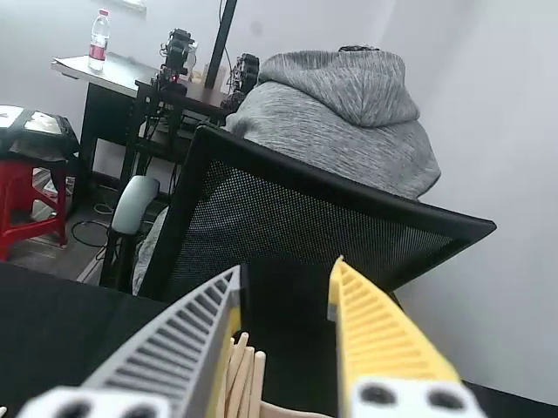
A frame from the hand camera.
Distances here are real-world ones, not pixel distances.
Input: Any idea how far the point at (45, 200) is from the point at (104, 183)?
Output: Roughly 38.1 centimeters.
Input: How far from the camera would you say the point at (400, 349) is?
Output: Roughly 8.9 centimeters.
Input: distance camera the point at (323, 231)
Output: Roughly 55.5 centimeters.
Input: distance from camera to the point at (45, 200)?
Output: Roughly 157.8 centimeters.
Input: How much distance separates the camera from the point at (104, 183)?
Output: Roughly 194.0 centimeters.
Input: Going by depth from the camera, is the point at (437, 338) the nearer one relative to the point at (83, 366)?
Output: No.
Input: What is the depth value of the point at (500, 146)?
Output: Roughly 110.5 centimeters.
